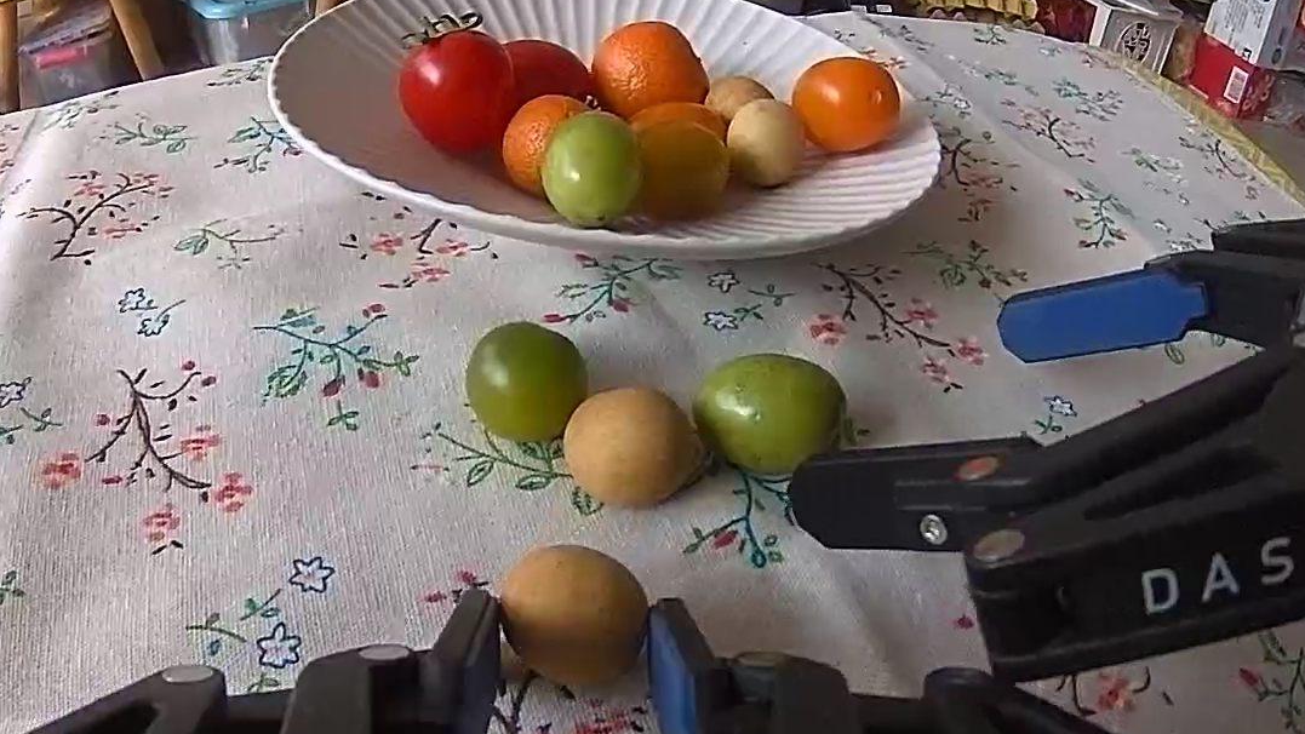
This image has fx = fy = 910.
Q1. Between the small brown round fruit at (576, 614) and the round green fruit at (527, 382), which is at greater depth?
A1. the round green fruit

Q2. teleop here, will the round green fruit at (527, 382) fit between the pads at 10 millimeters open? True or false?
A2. false

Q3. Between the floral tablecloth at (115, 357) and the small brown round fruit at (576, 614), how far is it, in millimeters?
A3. around 151 millimeters

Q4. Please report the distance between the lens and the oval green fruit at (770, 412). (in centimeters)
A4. around 18.9 centimeters

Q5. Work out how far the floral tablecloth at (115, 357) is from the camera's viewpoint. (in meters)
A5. around 0.220 meters

